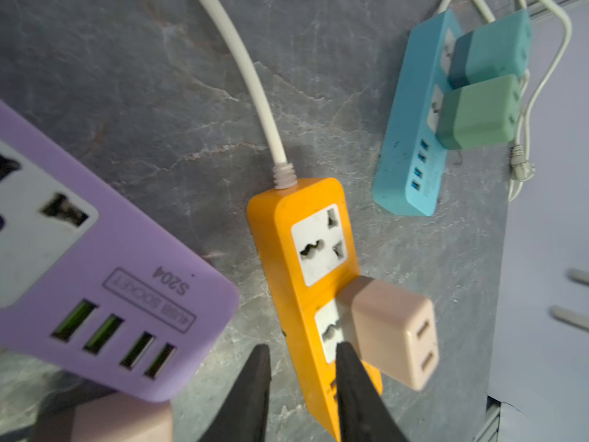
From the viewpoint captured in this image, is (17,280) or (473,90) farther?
(473,90)

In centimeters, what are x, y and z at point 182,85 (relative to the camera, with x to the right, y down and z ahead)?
(-5.4, -6.1, 11.9)

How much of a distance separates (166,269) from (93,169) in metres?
0.052

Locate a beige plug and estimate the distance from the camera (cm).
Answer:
[388,329], 12.0 cm

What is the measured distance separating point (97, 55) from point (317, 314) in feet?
0.493

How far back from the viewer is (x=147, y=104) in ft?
0.366

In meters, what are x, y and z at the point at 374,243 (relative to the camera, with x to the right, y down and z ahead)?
(0.070, 0.018, 0.216)

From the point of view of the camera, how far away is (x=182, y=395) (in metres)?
0.131

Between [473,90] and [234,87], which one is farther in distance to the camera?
[473,90]

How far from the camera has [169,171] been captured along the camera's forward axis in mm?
119

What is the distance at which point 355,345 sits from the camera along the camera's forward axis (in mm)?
145

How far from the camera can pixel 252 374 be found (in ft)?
0.250

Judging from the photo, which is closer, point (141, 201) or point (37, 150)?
point (37, 150)

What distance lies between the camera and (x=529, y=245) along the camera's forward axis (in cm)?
42.9

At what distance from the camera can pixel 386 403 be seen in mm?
246

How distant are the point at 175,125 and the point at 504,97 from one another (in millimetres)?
211

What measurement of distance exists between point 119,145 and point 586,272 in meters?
0.609

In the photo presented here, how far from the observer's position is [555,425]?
422 mm
